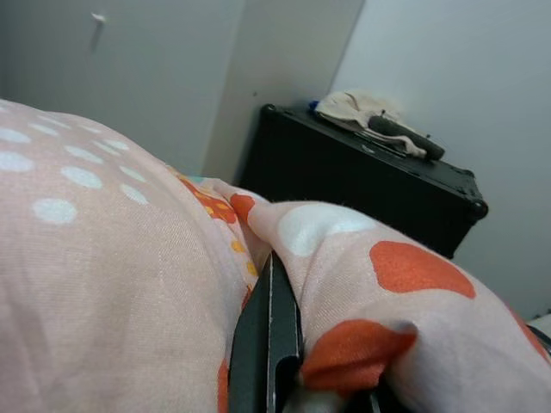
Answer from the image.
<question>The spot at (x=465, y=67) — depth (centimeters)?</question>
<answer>91.6cm</answer>
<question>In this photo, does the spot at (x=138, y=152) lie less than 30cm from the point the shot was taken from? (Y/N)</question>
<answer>Y</answer>
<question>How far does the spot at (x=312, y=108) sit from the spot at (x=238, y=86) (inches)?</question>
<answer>11.1in</answer>
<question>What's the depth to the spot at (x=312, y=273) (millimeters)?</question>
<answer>78mm</answer>
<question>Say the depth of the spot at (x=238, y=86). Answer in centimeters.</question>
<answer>71.6cm</answer>
